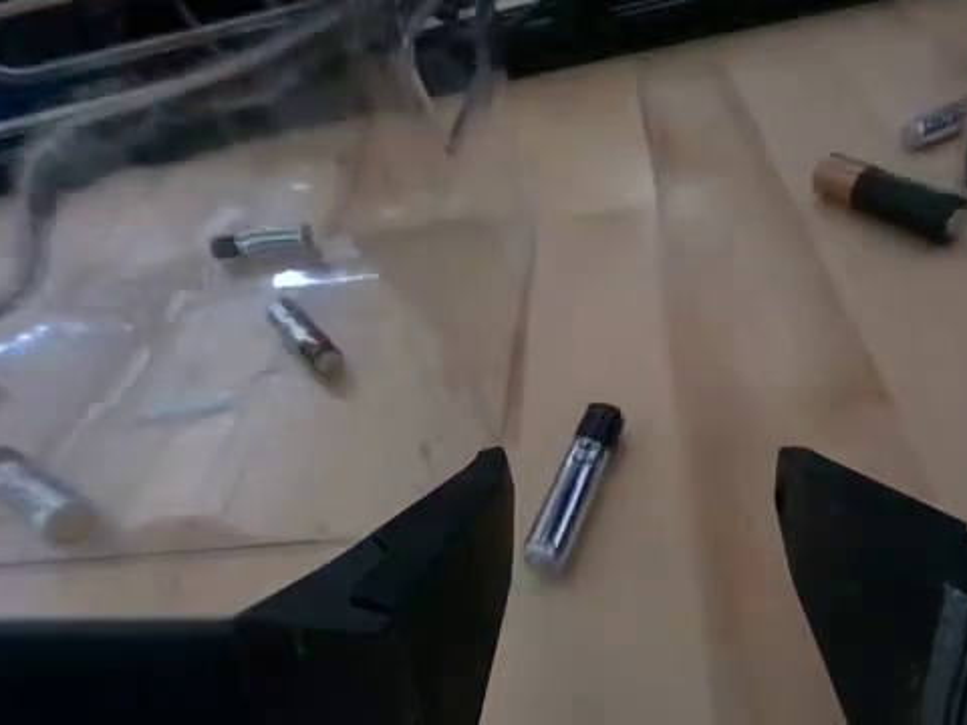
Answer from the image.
compared to the small silver battery near (557, 526), the dark Duracell battery near (897, 200) is more to the right in this shot.
The way the dark Duracell battery near (897, 200) must go, vertically in the frame, to land at the small silver battery near (557, 526) is down.
